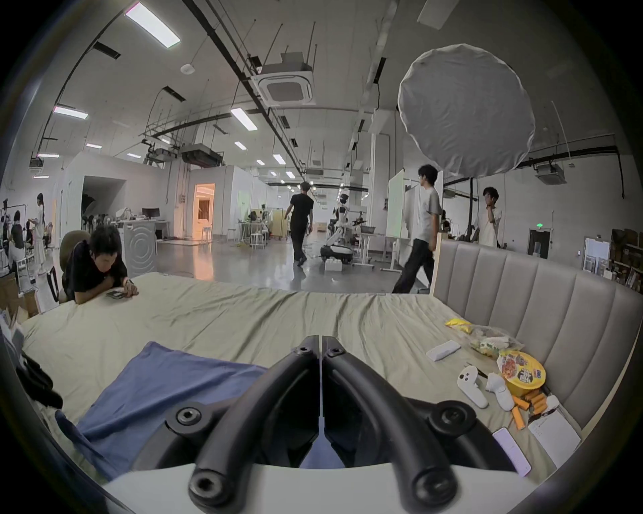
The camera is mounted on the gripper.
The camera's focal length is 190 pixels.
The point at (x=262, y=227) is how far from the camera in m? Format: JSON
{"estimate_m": 5.96}
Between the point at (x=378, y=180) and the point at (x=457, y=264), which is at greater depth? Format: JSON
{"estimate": "point at (x=378, y=180)"}
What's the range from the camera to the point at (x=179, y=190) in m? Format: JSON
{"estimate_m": 5.80}
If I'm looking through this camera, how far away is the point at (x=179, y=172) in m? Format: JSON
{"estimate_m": 5.61}
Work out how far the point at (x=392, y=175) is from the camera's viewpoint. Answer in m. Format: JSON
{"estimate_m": 5.51}
